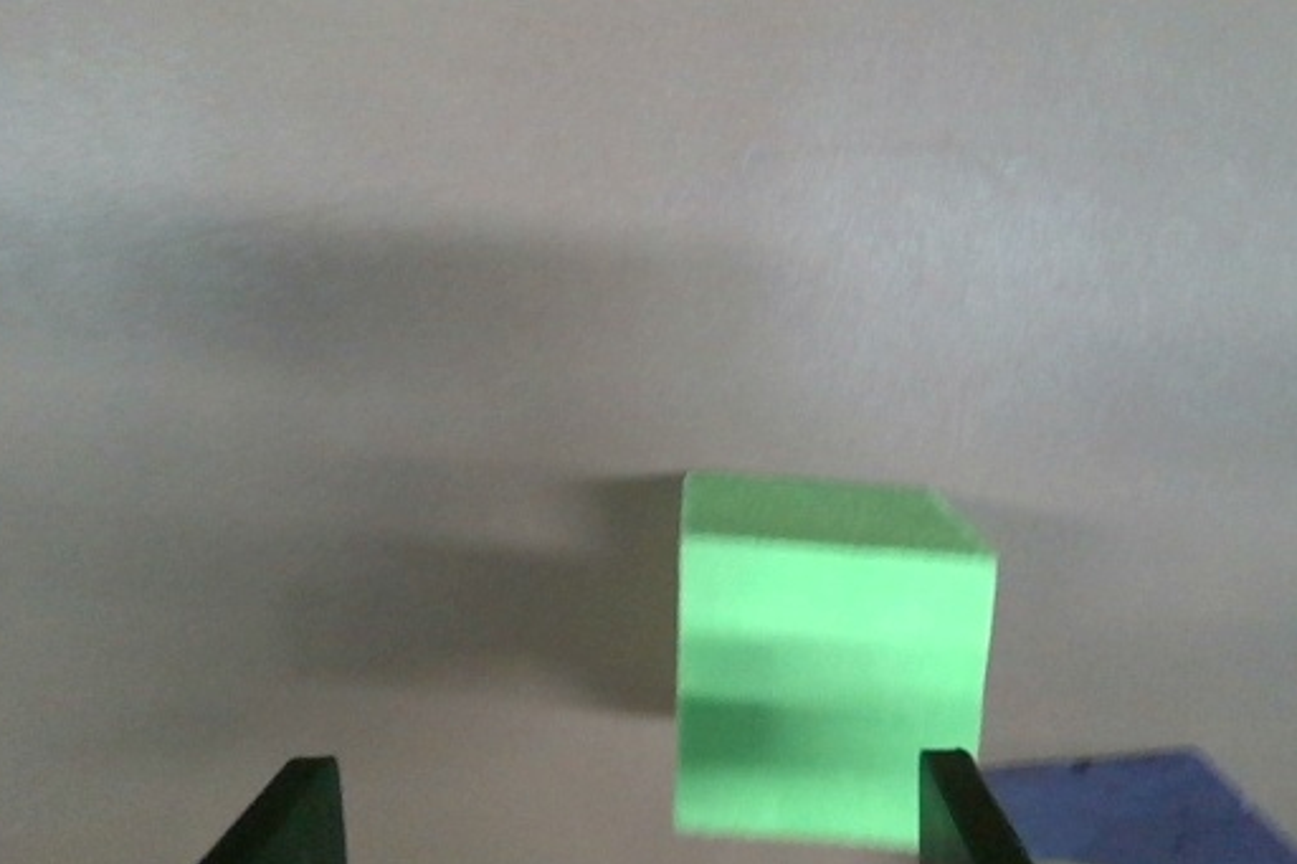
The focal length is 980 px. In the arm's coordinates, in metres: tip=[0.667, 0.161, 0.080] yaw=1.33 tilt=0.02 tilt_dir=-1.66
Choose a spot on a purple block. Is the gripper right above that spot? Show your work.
Purple block: pixel (1156, 819)
Going straight down, the gripper lands at: (657, 609)
Error right in the image ≈ 0.116 m
Error up in the image ≈ -0.043 m
Image right, in the arm's axes = (cos(yaw), sin(yaw)) = (cos(1.33), sin(1.33)) = (0.238, 0.971)
Image up, in the arm's axes = (-sin(yaw), cos(yaw)) = (-0.971, 0.238)
Move = error right · image right + error up · image up = 0.116 · (0.238, 0.971) + (-0.043) · (-0.971, 0.238) = (0.069, 0.102) m
Goal = tip + move = (0.667, 0.161) + (0.069, 0.102) = (0.736, 0.263) m
Length of the move = √(0.069² + 0.102²) = 0.123 m
Lined up (within 0.02 m)? 0.123 ≥ 0.02, so no
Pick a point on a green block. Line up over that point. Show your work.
Green block: pixel (834, 599)
Going straight down, the gripper lands at: (657, 609)
Error right in the image ≈ 0.036 m
Error up in the image ≈ 0.022 m
Image right, in the arm's axes = (cos(yaw), sin(yaw)) = (cos(1.33), sin(1.33)) = (0.238, 0.971)
Image up, in the arm's axes = (-sin(yaw), cos(yaw)) = (-0.971, 0.238)
Move = error right · image right + error up · image up = 0.036 · (0.238, 0.971) + 0.022 · (-0.971, 0.238) = (-0.013, 0.040) m
Goal = tip + move = (0.667, 0.161) + (-0.013, 0.040) = (0.654, 0.201) m
Length of the move = √((-0.013)² + 0.040²) = 0.042 m
Already lined up (within 0.02 m)? 0.042 ≥ 0.02, so no
